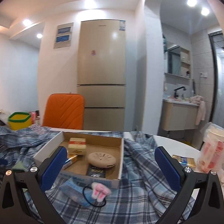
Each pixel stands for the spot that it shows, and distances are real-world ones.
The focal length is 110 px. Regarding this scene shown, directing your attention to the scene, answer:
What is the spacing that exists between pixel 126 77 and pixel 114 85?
0.598 metres

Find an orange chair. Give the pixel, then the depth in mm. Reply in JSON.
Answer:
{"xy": [64, 111], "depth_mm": 592}

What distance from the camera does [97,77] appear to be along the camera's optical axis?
1.049 m

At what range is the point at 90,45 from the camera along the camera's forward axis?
960mm

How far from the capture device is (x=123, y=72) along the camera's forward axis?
1.051m

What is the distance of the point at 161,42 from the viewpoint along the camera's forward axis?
40.36 inches

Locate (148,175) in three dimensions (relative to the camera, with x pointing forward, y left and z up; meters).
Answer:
(0.220, -0.092, -0.158)

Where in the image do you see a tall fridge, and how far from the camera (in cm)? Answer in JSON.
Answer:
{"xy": [101, 72], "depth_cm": 104.0}

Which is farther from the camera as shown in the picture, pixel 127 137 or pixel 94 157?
pixel 127 137

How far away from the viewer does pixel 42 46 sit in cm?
132.3

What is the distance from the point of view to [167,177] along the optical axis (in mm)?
70

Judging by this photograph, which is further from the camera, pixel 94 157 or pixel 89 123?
pixel 89 123

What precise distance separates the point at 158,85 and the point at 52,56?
1679 millimetres

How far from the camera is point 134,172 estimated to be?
0.822 feet

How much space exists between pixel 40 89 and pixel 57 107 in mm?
1334

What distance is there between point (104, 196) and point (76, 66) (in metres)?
1.657

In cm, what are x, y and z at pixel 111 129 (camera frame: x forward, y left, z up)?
(119.3, 0.9, -20.4)

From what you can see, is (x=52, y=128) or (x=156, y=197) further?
(x=52, y=128)

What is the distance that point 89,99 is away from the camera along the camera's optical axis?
110.2 cm
